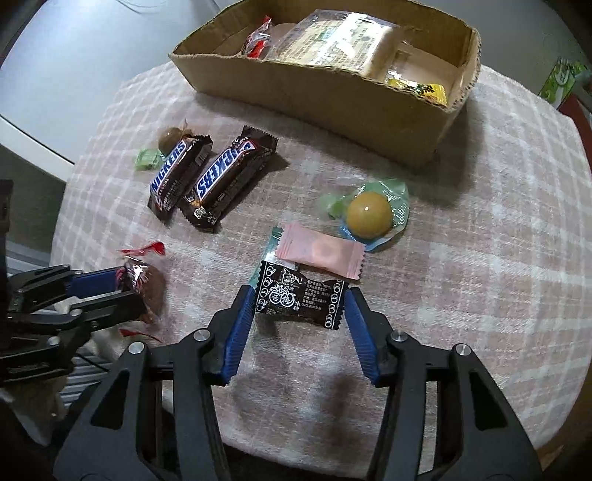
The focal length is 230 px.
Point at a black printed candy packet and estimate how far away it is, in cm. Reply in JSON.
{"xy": [302, 300], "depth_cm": 11.9}
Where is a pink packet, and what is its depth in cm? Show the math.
Pixel: (322, 255)
Endpoints: (280, 238), (362, 262)
Span in the image = √((362 − 280)² + (262 − 238)²) = 85 px
Physical span ≈ 5.0 cm
Distance from the camera = focal length × physical span ÷ span in the image = 230 × 5.0 ÷ 85 = 13.5 cm
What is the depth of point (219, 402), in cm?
12.0
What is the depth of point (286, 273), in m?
0.124
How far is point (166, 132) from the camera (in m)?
0.170
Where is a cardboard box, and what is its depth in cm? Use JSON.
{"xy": [326, 93], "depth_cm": 11.1}
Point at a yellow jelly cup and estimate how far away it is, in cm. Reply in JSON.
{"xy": [370, 217], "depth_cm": 12.0}
